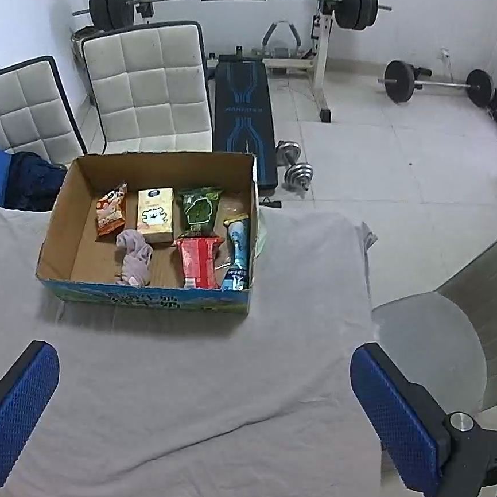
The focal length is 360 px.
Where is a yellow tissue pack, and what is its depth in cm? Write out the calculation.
Position in the image: (156, 208)
Opposite edges: (137, 215), (173, 215)
Span in pixels = 173 - 137 = 36 px
True span ≈ 6.2 cm
Depth = focal length * true span / span in pixels = 360 * 6.2 / 36 = 62.0 cm
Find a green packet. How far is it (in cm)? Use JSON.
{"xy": [199, 211], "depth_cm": 60.0}
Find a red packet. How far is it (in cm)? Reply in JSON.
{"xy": [198, 263], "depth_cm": 55.1}
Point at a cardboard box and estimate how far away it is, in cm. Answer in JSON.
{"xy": [60, 233], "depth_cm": 57.0}
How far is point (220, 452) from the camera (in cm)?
43.8
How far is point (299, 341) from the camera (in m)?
0.516
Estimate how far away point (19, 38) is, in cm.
121.6
